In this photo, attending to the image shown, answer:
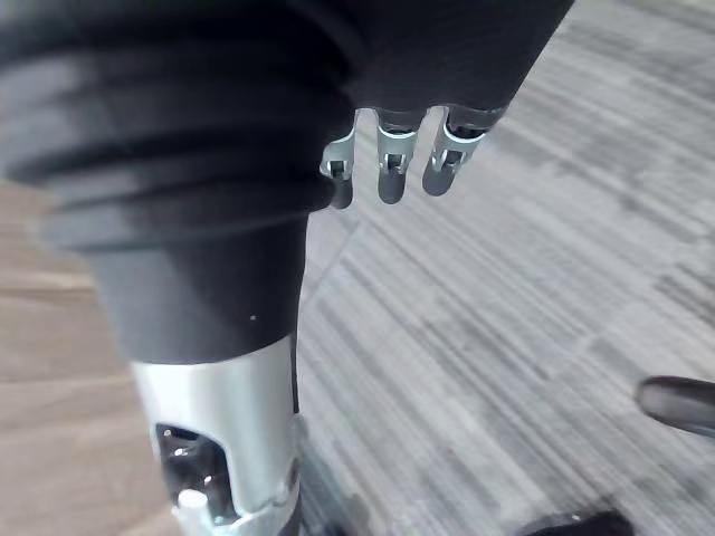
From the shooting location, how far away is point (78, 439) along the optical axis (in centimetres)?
55.7

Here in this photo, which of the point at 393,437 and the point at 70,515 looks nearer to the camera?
the point at 70,515

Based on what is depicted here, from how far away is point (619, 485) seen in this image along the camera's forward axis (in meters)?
0.485

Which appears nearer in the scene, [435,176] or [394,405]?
[435,176]

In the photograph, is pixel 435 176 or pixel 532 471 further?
pixel 532 471

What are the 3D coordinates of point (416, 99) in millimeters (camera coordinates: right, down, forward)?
(17, -44, 84)

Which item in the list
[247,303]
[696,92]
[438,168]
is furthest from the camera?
[696,92]

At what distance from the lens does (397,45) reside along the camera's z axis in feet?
0.208

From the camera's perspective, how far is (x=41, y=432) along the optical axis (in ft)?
1.760

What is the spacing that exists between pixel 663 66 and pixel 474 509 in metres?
0.760

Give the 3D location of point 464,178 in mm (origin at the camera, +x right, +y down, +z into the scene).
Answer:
(221, -192, 646)

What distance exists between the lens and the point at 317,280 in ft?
2.799

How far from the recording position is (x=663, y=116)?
48.2 centimetres

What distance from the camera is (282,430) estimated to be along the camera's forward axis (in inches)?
2.58

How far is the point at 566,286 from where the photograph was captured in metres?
0.541

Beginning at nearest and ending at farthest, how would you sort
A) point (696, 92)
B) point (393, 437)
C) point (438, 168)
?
point (438, 168)
point (696, 92)
point (393, 437)

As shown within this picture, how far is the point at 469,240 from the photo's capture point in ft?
2.081

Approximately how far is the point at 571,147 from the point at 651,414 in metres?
0.412

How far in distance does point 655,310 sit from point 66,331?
1.027 metres

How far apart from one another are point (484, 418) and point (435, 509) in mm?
207

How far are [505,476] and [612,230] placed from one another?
1.411 ft

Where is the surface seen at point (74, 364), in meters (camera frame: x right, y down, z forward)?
(-0.518, 0.162, 0.647)

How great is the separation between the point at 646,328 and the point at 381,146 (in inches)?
21.24
